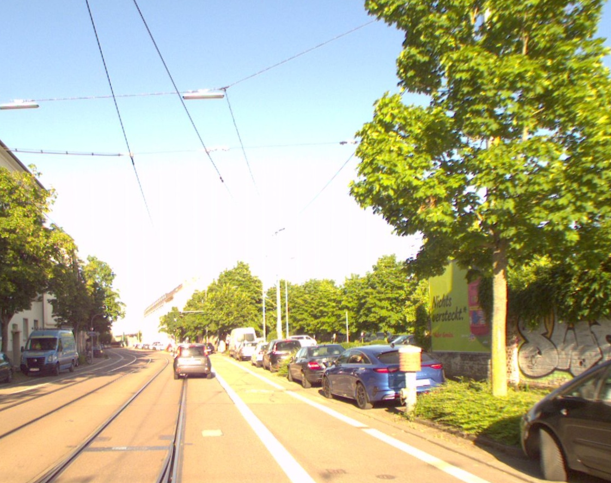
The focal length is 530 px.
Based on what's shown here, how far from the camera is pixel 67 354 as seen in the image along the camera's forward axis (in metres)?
28.0

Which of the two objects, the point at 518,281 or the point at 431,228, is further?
the point at 518,281

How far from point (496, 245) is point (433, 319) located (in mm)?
8655

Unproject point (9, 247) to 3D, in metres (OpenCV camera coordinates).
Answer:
(-13.48, 0.05, 22.15)

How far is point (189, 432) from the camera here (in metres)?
8.57

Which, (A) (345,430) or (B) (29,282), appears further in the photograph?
(B) (29,282)

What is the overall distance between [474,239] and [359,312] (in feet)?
222

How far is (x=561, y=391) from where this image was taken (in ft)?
19.9

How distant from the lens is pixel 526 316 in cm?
1315

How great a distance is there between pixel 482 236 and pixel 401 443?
3.61m

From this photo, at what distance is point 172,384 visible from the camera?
19.2m

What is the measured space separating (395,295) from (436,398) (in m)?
60.2

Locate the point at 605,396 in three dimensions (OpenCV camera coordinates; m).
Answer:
(2.71, 1.47, 5.53)

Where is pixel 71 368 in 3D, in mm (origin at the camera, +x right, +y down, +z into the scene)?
(-14116, 7332, 29047)

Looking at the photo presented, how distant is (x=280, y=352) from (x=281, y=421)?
1565 centimetres

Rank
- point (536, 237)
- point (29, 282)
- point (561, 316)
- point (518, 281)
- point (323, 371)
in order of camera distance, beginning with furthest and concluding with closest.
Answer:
point (29, 282) → point (323, 371) → point (518, 281) → point (561, 316) → point (536, 237)

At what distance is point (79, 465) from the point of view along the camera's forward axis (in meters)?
5.97

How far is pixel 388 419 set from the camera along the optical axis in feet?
35.0

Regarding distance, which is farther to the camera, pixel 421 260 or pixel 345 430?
pixel 421 260

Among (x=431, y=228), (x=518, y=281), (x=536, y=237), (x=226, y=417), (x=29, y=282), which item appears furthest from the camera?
(x=29, y=282)

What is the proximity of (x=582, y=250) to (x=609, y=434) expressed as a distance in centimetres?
530

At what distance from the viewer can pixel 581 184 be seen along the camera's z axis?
318 inches

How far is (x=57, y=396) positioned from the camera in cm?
1475
